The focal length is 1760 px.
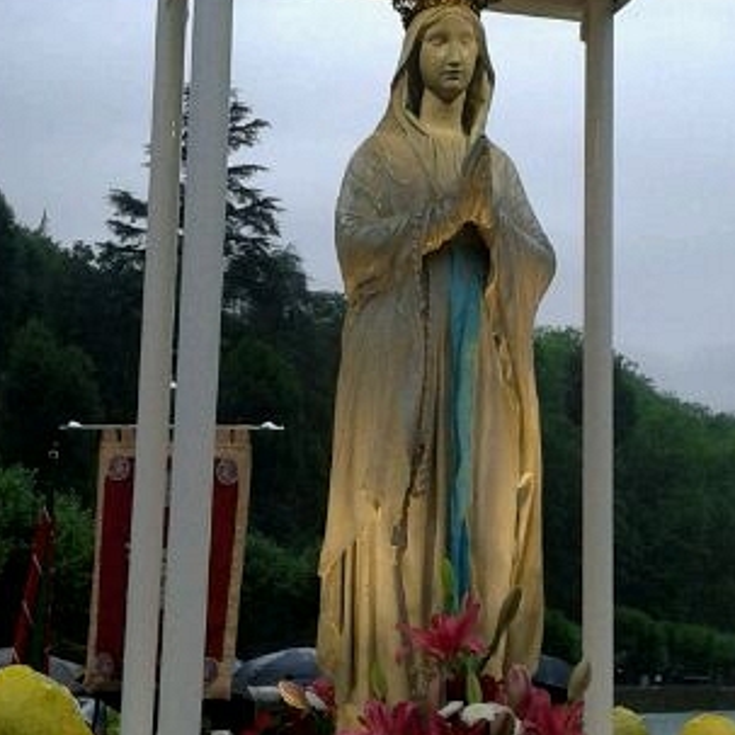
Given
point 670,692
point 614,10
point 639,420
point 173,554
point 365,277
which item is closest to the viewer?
point 173,554

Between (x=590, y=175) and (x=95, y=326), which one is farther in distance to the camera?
(x=95, y=326)

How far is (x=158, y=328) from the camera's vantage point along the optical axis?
6819 mm

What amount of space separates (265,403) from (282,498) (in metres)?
3.57

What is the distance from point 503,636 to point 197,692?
1332 mm

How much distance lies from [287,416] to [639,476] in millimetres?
20627

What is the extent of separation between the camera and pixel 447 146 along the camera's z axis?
21.2 feet

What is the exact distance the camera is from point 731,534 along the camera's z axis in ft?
166

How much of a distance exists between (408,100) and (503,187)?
52cm

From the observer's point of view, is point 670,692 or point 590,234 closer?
point 590,234

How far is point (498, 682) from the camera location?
5.28m

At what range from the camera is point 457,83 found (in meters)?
6.50

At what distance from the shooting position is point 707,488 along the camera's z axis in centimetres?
5326

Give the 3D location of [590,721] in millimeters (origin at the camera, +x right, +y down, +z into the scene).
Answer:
(846, 1343, 6669)

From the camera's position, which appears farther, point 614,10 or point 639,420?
point 639,420

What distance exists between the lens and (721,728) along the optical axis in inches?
233

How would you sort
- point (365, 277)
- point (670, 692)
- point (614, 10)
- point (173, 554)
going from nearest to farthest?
point (173, 554) < point (365, 277) < point (614, 10) < point (670, 692)

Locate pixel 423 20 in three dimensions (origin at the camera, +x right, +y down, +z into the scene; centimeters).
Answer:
(21, -130, 658)

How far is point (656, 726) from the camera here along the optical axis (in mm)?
36860

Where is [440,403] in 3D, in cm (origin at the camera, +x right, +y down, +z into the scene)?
(26, 13, 627)

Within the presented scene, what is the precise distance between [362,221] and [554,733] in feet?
7.07

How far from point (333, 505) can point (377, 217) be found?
105 centimetres

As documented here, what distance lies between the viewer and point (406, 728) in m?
4.90
